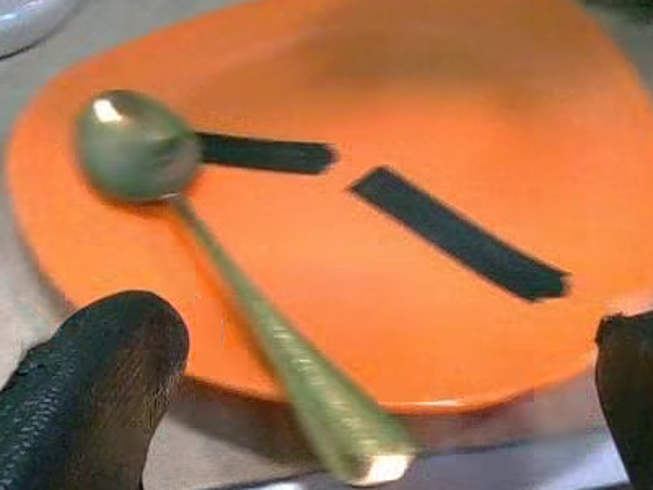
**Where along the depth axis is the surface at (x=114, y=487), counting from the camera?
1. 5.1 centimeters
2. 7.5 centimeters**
2. 7.5 centimeters

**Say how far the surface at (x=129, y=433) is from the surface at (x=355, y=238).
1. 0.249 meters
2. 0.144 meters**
2. 0.144 meters

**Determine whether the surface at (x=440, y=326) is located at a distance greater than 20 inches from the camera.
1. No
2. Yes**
1. No

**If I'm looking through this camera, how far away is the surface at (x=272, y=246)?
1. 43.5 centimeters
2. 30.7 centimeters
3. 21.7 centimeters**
3. 21.7 centimeters

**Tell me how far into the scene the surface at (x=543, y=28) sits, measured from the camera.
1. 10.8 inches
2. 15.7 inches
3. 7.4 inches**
1. 10.8 inches

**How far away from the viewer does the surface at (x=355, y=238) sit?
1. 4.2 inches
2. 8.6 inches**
2. 8.6 inches

